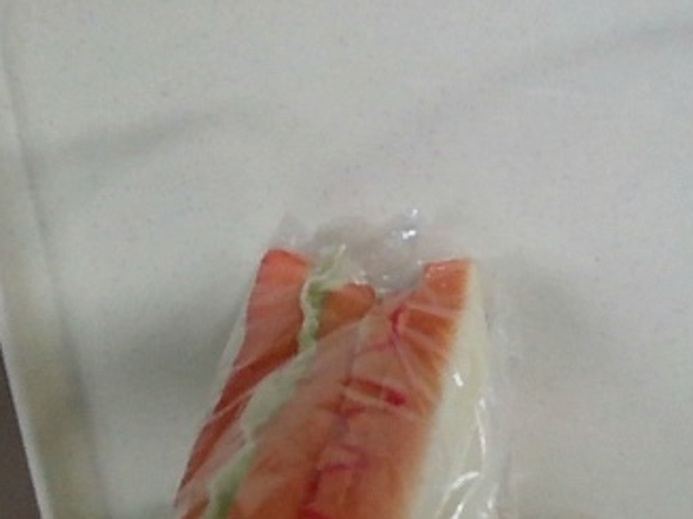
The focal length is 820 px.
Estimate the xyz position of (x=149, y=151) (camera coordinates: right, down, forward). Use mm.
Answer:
(-48, -27, 211)

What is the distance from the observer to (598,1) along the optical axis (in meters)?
0.20

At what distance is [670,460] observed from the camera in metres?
0.20

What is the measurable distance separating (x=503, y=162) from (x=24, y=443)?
139 mm

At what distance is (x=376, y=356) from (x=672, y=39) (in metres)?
0.11

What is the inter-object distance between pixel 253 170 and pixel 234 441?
0.254ft

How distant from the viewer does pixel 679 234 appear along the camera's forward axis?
199 mm

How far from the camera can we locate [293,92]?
20.7 centimetres

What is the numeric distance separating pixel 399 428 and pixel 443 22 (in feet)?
0.34

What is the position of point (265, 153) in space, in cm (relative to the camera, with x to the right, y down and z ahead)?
(-1.9, -2.6, 20.8)

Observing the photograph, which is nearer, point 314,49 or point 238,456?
point 238,456

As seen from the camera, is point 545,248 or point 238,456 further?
point 545,248

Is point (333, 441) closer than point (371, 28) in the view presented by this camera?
Yes

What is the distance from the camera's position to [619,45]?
0.20 m

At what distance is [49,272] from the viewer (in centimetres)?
21.6

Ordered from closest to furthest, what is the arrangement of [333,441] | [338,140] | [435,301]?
[333,441] < [435,301] < [338,140]

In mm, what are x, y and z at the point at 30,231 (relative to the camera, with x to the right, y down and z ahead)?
(-78, -7, 216)

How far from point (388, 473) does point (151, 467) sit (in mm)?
98

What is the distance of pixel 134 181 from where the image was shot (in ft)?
0.70

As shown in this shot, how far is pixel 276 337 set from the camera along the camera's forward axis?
0.606 feet

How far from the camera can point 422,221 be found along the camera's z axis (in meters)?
0.21

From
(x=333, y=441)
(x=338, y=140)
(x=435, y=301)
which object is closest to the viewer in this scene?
(x=333, y=441)

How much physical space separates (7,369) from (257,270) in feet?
0.22
